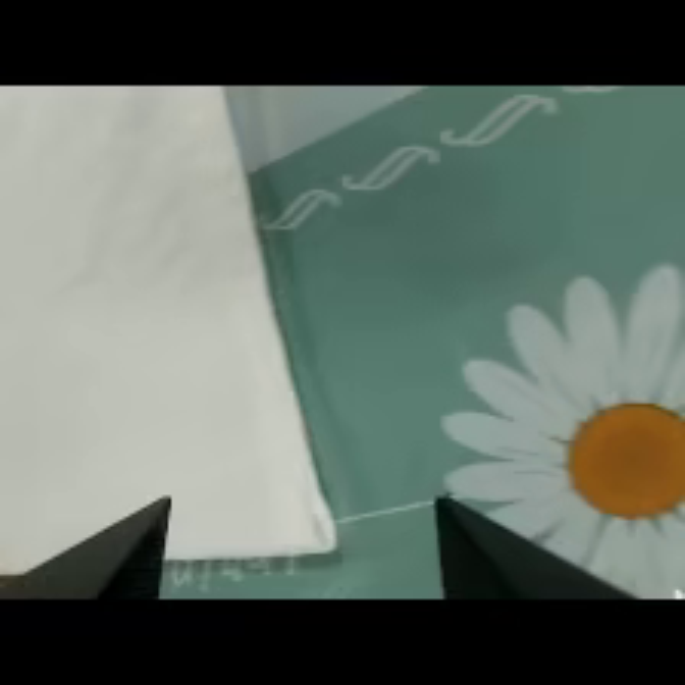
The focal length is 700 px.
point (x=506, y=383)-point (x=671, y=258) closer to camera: point (x=671, y=258)
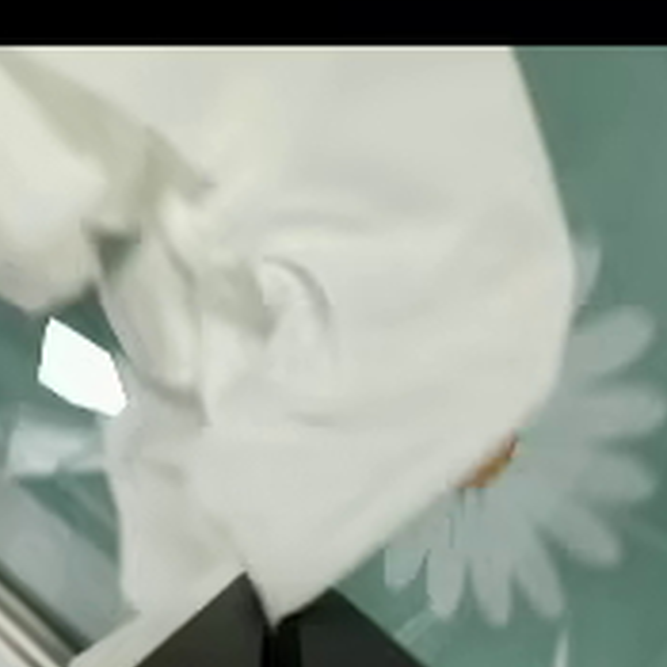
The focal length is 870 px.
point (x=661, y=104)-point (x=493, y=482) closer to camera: point (x=661, y=104)
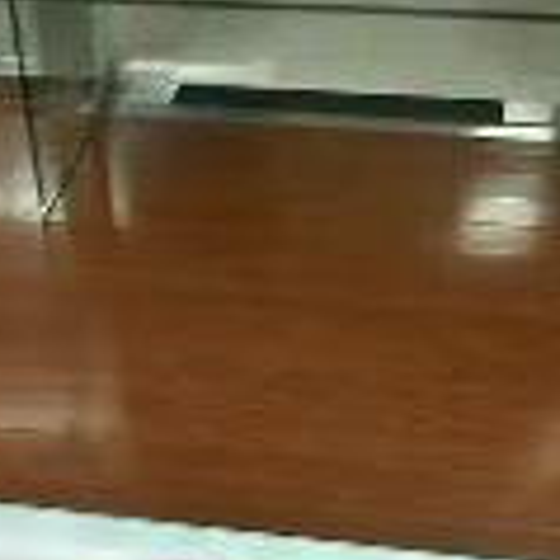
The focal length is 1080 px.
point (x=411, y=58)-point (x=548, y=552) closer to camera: point (x=548, y=552)
